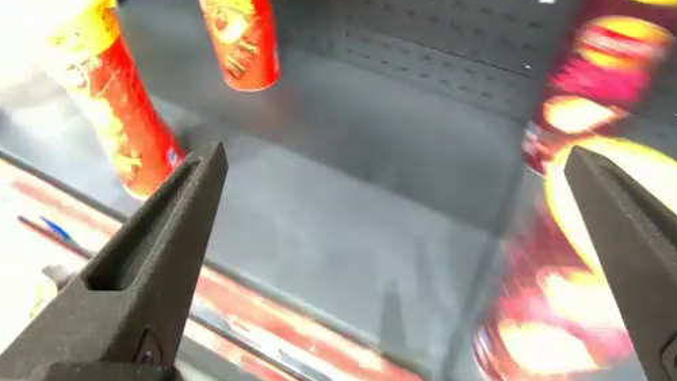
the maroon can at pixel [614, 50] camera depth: 31.0 centimeters
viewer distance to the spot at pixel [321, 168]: 47.2 centimeters
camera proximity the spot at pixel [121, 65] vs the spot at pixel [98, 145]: The spot at pixel [121, 65]
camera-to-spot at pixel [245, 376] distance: 44.4 centimeters
